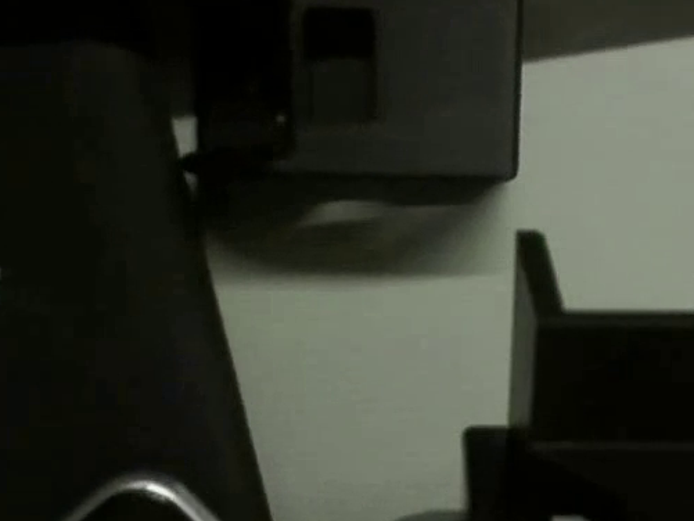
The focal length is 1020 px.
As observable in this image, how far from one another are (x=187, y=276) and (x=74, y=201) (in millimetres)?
32

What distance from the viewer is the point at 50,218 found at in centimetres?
25.5

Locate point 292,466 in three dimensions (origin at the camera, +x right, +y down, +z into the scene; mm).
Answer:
(-15, 58, 283)

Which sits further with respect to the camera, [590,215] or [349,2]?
[590,215]

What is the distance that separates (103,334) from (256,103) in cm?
7.1

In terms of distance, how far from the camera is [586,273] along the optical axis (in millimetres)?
268

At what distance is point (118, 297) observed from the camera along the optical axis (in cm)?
25.8

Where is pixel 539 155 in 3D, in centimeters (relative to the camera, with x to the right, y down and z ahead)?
(5.1, -2.7, 26.6)

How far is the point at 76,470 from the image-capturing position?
0.861 feet

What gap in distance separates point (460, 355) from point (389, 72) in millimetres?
85

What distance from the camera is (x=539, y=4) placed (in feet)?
0.858

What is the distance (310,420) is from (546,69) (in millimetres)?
113

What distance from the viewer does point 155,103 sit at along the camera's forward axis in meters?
0.260

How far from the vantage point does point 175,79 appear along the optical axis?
27.6cm

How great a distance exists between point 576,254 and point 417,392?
0.057 metres

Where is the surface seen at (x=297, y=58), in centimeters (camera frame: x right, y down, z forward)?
(-1.0, -4.3, 22.7)

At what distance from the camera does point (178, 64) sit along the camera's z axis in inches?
10.87

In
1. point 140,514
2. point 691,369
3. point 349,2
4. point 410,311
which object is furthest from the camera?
point 410,311

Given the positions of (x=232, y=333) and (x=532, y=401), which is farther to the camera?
(x=232, y=333)

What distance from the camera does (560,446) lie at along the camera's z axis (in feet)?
0.410

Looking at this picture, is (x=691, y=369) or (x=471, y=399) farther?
(x=471, y=399)

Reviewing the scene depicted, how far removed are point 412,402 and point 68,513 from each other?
9.3 centimetres

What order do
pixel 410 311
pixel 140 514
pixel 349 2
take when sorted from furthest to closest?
pixel 410 311
pixel 140 514
pixel 349 2
